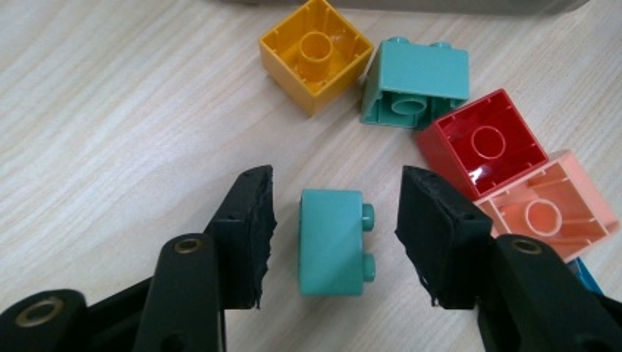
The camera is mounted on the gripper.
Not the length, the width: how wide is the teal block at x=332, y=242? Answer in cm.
2.2 cm
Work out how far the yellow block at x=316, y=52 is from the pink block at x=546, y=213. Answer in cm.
10.5 cm
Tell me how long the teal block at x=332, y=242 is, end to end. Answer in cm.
3.6 cm
